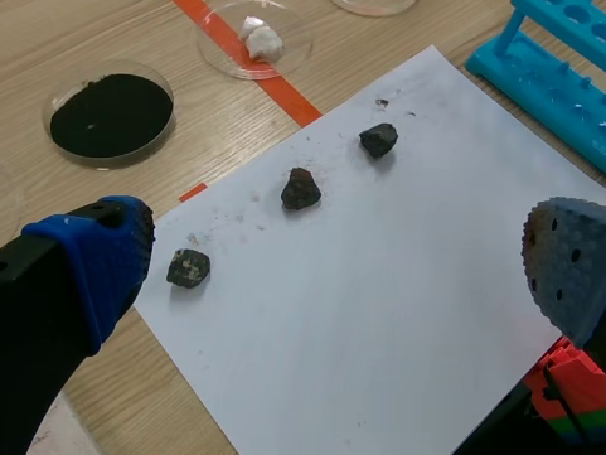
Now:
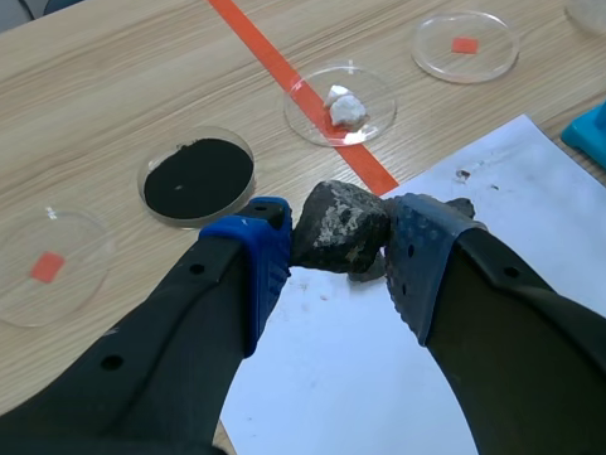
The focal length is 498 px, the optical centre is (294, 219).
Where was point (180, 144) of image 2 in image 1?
[86, 80]
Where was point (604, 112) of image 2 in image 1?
[501, 41]
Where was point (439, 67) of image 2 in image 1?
[349, 0]
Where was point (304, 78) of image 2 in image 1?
[214, 11]
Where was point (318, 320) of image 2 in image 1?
[258, 249]
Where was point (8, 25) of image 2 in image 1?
out of view
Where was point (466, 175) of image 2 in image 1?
[385, 103]
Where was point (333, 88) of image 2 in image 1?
[247, 20]
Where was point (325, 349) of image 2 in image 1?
[268, 276]
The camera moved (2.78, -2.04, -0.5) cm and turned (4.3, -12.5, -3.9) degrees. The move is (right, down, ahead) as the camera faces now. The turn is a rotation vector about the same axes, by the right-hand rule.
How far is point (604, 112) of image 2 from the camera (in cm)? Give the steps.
In image 1: (501, 41)
Lens distortion: small
Corrected for the turn = (501, 41) rotated by (-4.3, 12.5, 3.9) degrees = (649, 82)
Parallax in x = 649 - 604 = 45 px
Pixels from centre = 649 - 294 = 355 px
Depth = (focal length * move right - pixels from centre * move ahead) / parallax = (498 * 2.78 - 355 * (-0.5)) / 45 = (1384.44 - (-177.5)) / 45 = 1561.94 / 45 = 34.7 cm
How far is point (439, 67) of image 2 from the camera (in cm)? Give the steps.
In image 1: (349, 0)
Lens distortion: small
Corrected for the turn = (349, 0) rotated by (-4.3, 12.5, 3.9) degrees = (474, 41)
Parallax in x = 474 - 439 = 35 px
Pixels from centre = 474 - 294 = 180 px
Depth = (focal length * move right - pixels from centre * move ahead) / parallax = (498 * 2.78 - 180 * (-0.5)) / 35 = (1384.44 - (-90)) / 35 = 1474.44 / 35 = 42.1 cm
